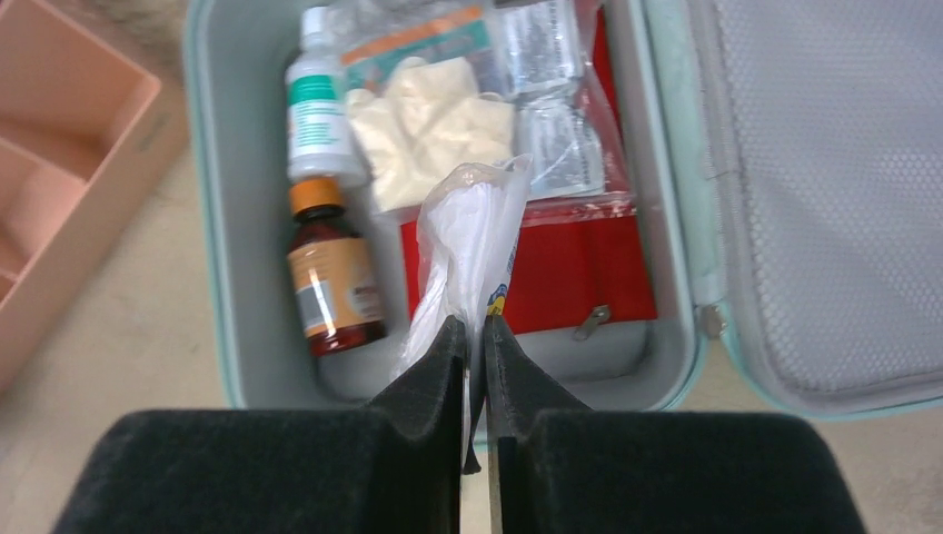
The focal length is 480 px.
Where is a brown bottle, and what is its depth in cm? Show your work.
Location: (328, 256)
Edge pixels: (308, 180), (350, 348)
Apparent span = √((350 − 308)² + (348 − 180)²) = 173 px
Actual span ≈ 9.8 cm
Distance from the camera = focal length × actual span ÷ apparent span = 480 × 9.8 ÷ 173 = 27.2 cm
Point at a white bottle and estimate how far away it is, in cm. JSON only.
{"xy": [323, 156], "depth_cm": 26.4}
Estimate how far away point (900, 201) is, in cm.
20.4
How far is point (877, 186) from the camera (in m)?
0.202
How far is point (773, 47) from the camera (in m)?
0.199
